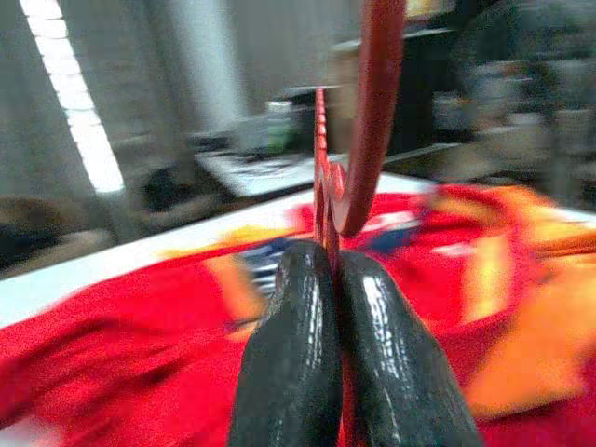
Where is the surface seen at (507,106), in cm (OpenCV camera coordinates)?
(56.1, -31.7, 101.2)

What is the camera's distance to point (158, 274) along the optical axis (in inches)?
19.34

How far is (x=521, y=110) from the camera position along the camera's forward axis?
1.005 m

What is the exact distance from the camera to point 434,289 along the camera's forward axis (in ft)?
0.927

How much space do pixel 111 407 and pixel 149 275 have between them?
22.0 centimetres

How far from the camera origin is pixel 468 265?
0.294m

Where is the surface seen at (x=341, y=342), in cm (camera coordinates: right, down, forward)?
(0.8, 2.3, 7.1)

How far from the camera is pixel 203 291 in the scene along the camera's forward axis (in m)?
0.436

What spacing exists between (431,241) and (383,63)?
365mm

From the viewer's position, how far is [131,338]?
358mm

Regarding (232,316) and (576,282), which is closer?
(576,282)

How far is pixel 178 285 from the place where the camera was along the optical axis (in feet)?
1.469

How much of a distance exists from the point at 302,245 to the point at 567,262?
13.30 inches

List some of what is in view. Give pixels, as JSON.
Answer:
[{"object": "thin red wire hanger", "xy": [373, 112]}]

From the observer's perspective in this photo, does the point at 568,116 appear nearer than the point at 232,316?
No

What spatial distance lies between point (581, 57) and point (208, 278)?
1.044m

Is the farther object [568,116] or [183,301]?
[568,116]

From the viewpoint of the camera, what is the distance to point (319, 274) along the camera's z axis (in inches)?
2.95
